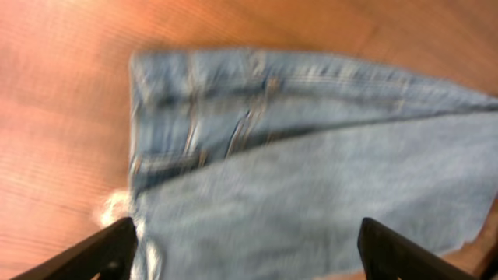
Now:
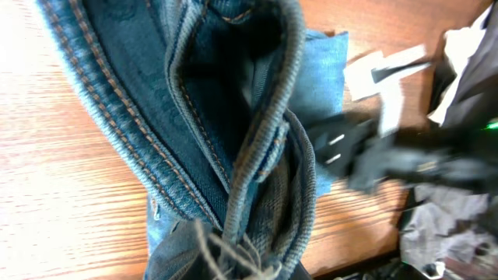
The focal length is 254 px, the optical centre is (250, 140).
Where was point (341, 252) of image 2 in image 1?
out of view
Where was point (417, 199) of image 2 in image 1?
out of view
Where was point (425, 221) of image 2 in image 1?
out of view
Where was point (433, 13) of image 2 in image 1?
out of view
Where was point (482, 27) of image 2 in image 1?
out of view
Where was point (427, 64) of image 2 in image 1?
out of view
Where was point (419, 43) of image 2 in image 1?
out of view
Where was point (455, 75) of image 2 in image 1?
out of view
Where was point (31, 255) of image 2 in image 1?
hidden
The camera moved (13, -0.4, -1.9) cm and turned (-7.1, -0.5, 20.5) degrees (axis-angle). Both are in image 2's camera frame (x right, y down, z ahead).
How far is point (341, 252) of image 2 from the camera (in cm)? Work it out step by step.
In image 1: out of view, so can't triangulate
Depth by eye ≈ 46.0 cm
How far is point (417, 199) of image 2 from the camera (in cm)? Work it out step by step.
In image 1: out of view, so can't triangulate
Depth by eye ≈ 48.0 cm
